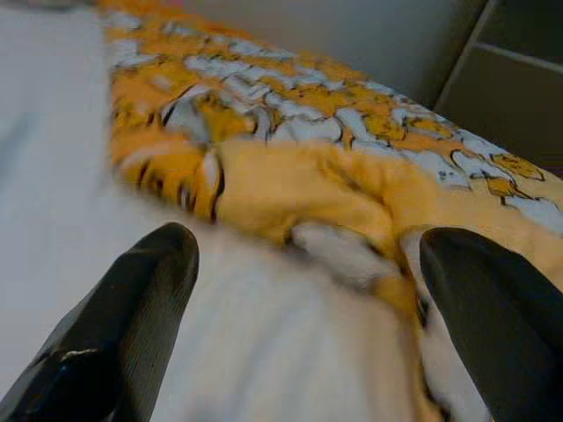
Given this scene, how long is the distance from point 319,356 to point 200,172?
18.3 centimetres

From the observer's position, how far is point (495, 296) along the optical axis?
73 millimetres

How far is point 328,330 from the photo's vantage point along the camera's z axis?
26.0 cm

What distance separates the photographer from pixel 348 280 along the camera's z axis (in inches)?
11.65

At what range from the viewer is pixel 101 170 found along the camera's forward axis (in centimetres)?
34.5

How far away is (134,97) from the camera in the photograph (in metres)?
0.480

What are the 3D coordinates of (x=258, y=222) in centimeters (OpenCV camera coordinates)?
(-2.0, 1.1, 30.7)

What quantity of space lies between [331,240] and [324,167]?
0.374ft

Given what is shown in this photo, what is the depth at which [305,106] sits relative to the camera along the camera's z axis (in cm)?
66.6

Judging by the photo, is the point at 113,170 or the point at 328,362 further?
the point at 113,170

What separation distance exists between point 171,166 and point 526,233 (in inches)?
12.37

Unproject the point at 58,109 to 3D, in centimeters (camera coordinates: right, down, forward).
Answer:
(-26.7, -12.0, 42.5)

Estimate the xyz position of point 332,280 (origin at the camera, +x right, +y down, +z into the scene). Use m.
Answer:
(0.042, 0.059, 0.300)

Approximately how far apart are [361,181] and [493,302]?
1.024ft

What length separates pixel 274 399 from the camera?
21.3cm

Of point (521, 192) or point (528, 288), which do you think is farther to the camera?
point (521, 192)

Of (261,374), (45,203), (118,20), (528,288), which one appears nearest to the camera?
(528,288)

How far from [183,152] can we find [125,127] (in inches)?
4.41

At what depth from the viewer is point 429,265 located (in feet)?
0.333

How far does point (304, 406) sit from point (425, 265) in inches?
5.98

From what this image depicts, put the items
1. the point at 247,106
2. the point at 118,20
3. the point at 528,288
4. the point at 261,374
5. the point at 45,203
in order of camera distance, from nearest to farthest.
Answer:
1. the point at 528,288
2. the point at 261,374
3. the point at 45,203
4. the point at 247,106
5. the point at 118,20

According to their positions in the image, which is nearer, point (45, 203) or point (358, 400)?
point (358, 400)

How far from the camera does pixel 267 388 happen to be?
0.712ft
